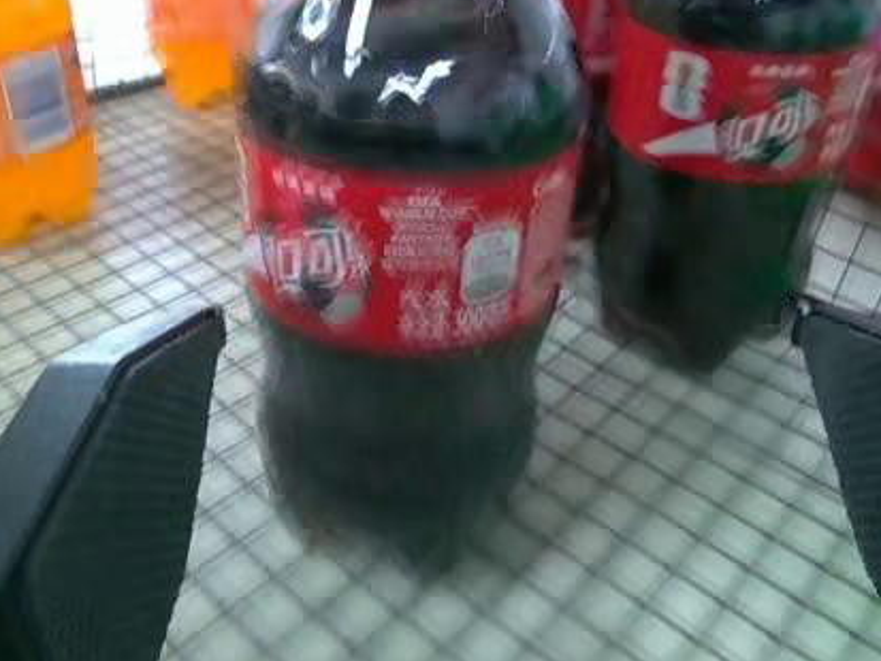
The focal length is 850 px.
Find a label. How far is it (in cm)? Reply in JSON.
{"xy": [399, 263], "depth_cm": 14.9}
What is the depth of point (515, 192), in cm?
14.8
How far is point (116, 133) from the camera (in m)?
0.364
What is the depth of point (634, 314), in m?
0.239
